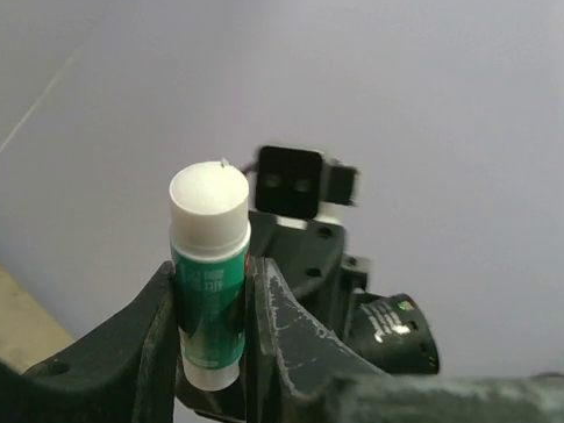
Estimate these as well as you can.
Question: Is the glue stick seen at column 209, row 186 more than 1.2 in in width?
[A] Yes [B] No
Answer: [B]

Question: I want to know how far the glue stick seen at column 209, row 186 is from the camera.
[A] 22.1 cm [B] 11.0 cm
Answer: [B]

